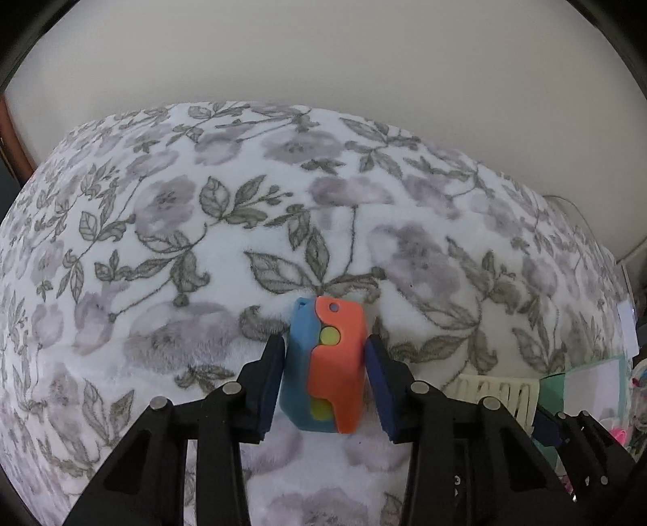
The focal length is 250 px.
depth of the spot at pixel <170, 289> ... 144mm
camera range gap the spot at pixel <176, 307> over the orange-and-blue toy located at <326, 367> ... 24mm
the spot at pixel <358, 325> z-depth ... 124mm
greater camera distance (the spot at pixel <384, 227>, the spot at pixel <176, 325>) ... The spot at pixel <384, 227>
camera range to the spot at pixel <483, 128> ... 232mm
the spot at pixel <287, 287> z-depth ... 153mm
